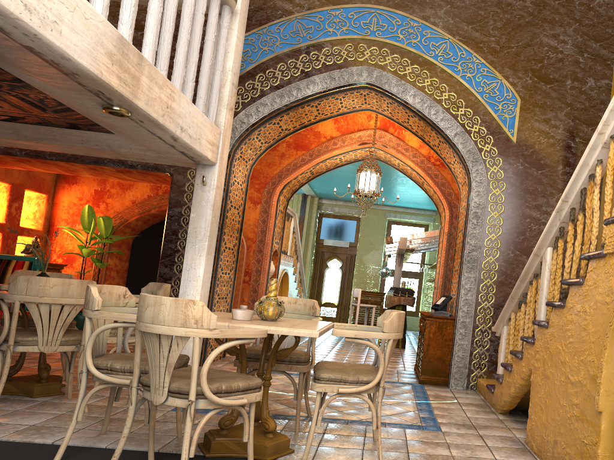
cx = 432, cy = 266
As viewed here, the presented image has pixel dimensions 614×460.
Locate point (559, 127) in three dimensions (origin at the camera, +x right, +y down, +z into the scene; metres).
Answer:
(1.97, -2.15, 7.90)

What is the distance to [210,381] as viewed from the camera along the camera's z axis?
3134 millimetres

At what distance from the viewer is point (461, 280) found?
766cm

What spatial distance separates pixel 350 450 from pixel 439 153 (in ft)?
18.7

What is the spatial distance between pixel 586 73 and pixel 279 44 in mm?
4715

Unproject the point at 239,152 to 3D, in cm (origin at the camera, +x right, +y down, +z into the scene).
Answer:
(-292, -173, 774)

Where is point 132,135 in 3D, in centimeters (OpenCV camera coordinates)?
(-261, -115, 445)

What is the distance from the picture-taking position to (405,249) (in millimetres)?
11807

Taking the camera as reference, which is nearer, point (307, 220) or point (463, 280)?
point (463, 280)

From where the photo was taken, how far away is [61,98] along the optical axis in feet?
12.5

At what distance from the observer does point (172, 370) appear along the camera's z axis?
300 cm

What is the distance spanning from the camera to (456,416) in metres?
5.75

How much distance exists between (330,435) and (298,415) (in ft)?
1.10

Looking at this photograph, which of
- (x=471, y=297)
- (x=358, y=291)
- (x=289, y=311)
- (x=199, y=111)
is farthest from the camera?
(x=358, y=291)

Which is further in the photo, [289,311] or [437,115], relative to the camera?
[437,115]

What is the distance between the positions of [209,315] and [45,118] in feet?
10.2

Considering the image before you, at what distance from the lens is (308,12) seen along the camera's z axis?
25.1 feet

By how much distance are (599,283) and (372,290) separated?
1522 cm

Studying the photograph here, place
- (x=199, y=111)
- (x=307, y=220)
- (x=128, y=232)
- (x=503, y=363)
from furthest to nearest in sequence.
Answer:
(x=307, y=220)
(x=128, y=232)
(x=503, y=363)
(x=199, y=111)

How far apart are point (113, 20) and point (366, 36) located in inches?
144

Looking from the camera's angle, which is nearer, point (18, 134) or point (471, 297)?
point (18, 134)

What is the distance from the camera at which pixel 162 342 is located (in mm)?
2973

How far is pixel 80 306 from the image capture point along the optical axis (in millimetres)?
4491
